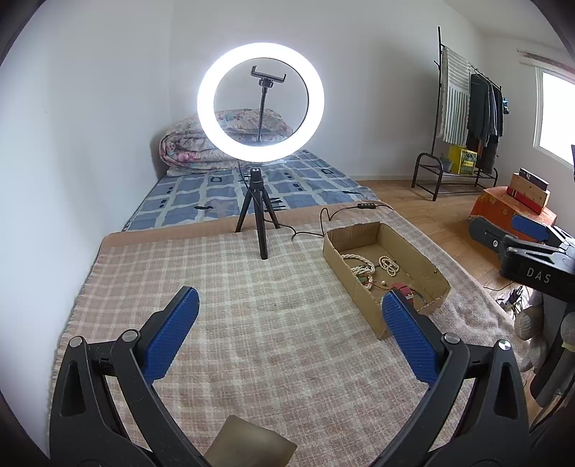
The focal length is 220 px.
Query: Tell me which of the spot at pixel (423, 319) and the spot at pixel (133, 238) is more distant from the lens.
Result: the spot at pixel (133, 238)
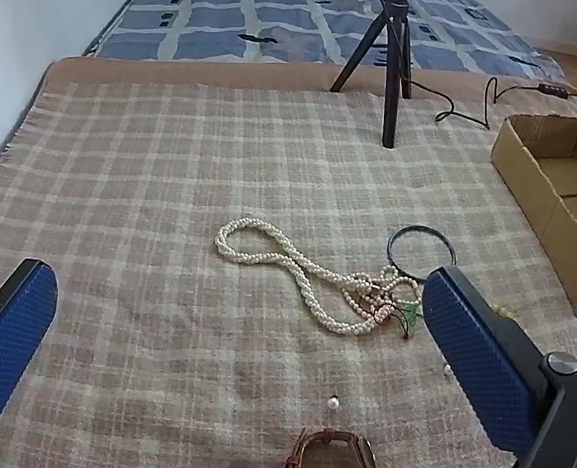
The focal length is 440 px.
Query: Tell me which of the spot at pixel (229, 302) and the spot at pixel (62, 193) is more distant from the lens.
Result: the spot at pixel (62, 193)
